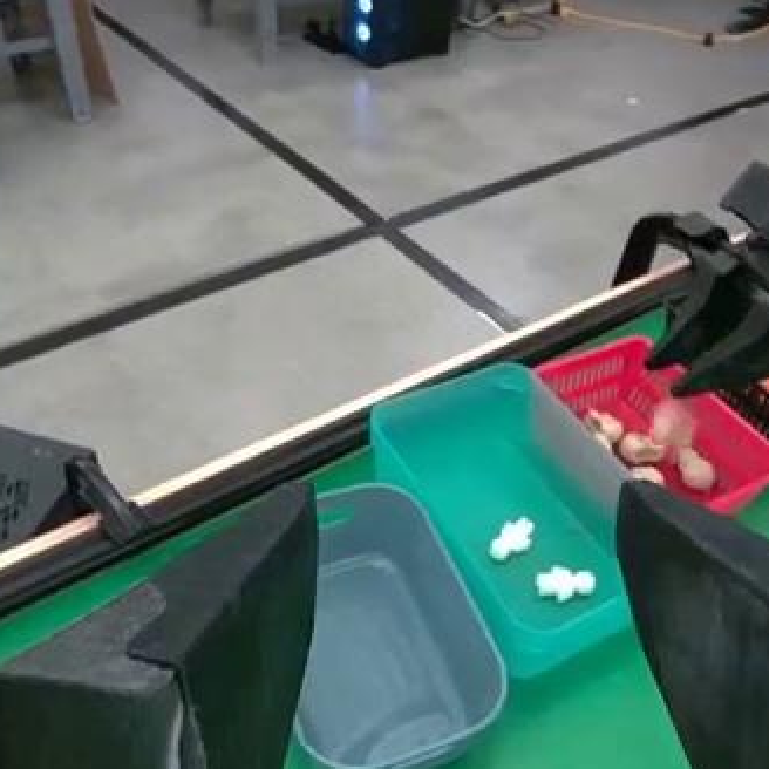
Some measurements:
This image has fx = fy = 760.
**Sideways move to line up with the grey bin at (404,681), please.**
Left by 0.8 centimetres

**Can you tell how far the grey bin at (404,681) is from the camera?**
42.3 centimetres

